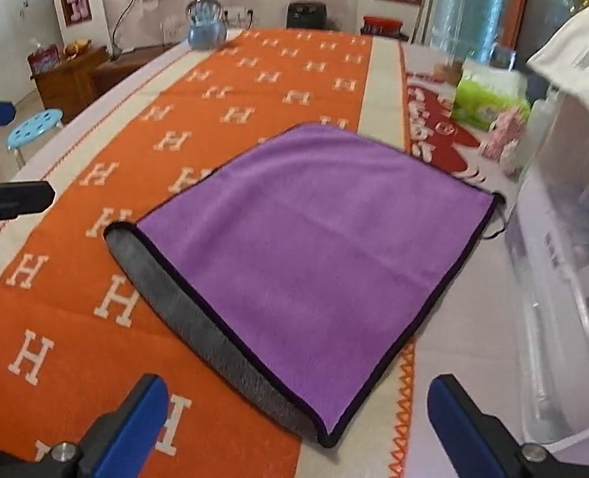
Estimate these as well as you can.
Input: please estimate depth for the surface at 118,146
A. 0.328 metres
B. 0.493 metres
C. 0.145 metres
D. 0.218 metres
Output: B.
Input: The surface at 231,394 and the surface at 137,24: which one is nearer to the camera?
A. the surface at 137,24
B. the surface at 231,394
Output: B.
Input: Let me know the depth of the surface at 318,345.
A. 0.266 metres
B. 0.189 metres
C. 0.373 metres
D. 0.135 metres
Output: A.
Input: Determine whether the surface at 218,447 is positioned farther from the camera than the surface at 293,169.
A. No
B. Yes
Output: A.
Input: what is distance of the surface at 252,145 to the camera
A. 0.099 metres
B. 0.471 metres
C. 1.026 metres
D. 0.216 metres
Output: B.
